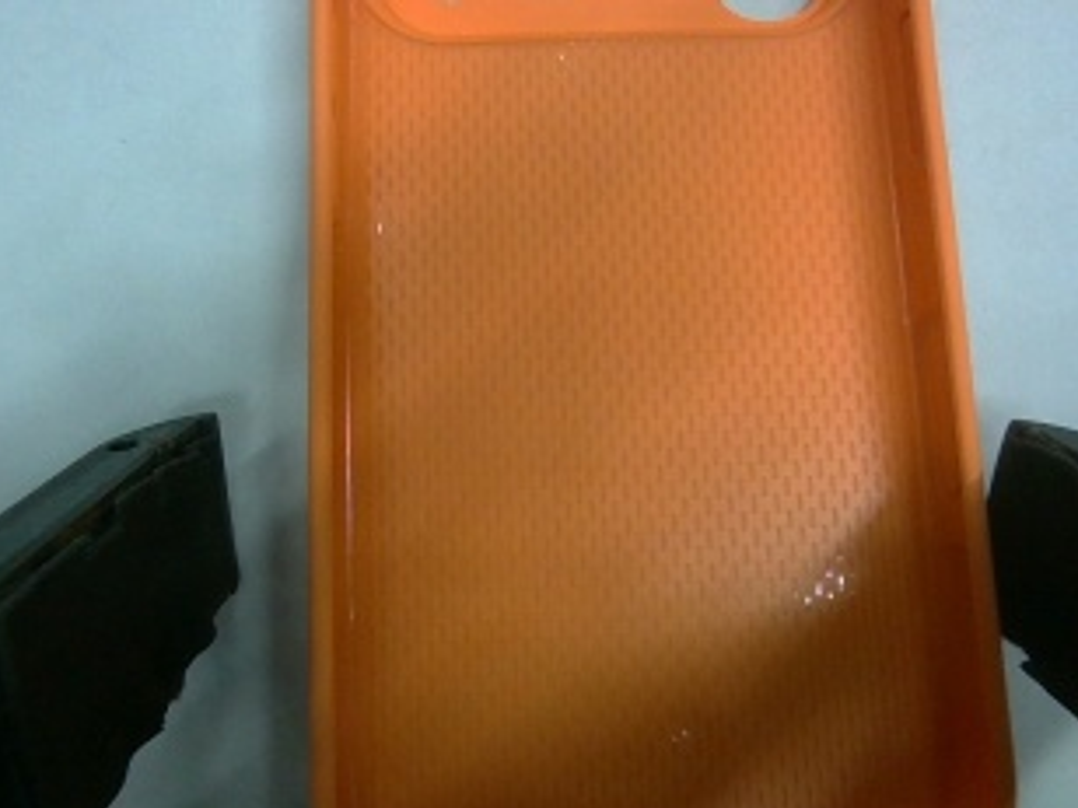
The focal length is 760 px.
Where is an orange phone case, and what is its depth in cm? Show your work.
Position in the image: (652, 603)
Edge pixels: (313, 419), (974, 419)
Span in pixels = 974 - 313 = 661 px
True span ≈ 7.7 cm
Depth = focal length * true span / span in pixels = 760 * 7.7 / 661 = 8.9 cm
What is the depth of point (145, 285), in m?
0.099
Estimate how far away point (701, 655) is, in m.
0.088
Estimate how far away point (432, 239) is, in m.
0.098
